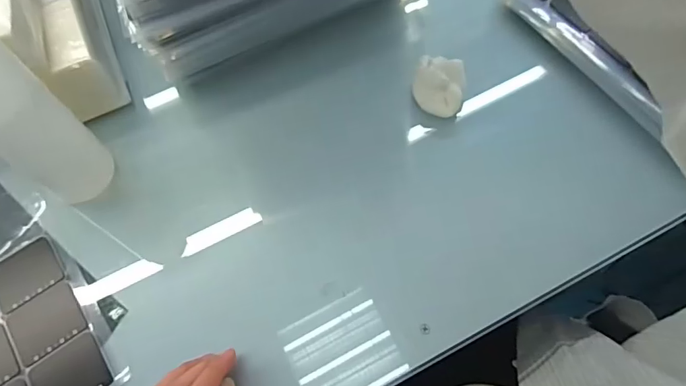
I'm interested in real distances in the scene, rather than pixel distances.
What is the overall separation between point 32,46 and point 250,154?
27.5 cm

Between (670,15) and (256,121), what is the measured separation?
17.92 inches

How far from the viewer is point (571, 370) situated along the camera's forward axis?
1.222ft

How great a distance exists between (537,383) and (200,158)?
0.44 metres

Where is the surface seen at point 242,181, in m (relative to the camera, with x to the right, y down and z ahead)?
(-0.134, -0.016, 0.639)

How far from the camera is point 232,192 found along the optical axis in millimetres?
636

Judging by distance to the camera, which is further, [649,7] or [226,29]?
[226,29]

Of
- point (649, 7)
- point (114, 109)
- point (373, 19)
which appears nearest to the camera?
point (649, 7)

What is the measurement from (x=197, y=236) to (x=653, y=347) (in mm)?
501

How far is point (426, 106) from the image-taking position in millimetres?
457

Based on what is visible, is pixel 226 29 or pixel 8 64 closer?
pixel 8 64

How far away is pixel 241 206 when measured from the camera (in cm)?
64.5

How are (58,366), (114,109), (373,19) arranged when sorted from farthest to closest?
1. (373,19)
2. (114,109)
3. (58,366)

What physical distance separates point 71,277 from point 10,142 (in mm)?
128

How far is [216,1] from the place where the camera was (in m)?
0.44

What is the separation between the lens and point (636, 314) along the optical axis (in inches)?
19.96

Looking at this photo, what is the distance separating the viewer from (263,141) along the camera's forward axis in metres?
0.63

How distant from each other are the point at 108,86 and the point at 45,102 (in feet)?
0.29

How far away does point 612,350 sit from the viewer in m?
0.36

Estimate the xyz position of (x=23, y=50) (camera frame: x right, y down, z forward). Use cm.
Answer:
(-26.3, -11.7, 39.2)

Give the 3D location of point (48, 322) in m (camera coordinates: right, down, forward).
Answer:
(-0.247, 0.108, 0.398)

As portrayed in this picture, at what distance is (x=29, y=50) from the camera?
0.40 meters
